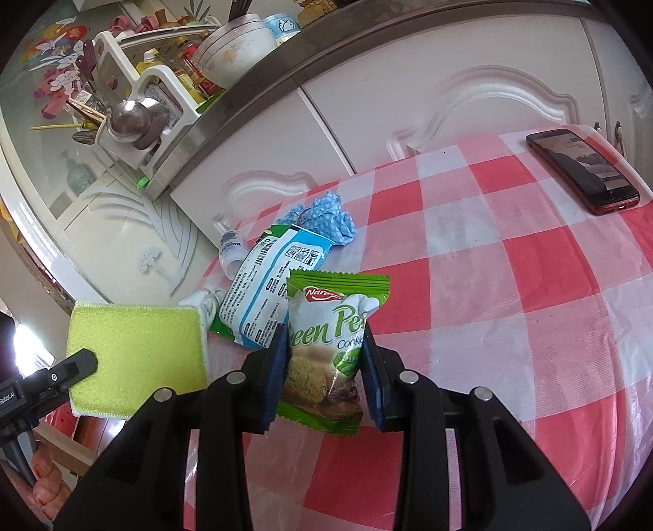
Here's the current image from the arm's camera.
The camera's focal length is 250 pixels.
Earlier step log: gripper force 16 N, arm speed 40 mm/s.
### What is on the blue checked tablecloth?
The checked tablecloth is red and white, not blue, and it holds snack packets, a phone and a crumpled blue item.

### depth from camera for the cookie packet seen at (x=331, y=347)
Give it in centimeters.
approx. 10.0 centimeters

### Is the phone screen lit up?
No, the phone's screen looks dark, with only reflections on it.

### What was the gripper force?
The gripper force was 16 N.

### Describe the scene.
A gripper is closed around a green and white snack packet over a table with a red and white checked cloth. Another packet, a crumpled blue item, a yellow-green sponge-like pad and a phone are also in view. Behind them are white kitchen cabinets, a countertop and a dish rack with utensils and bowls.

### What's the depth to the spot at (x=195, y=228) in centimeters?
approx. 61.6 centimeters

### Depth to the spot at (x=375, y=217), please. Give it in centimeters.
approx. 23.4 centimeters

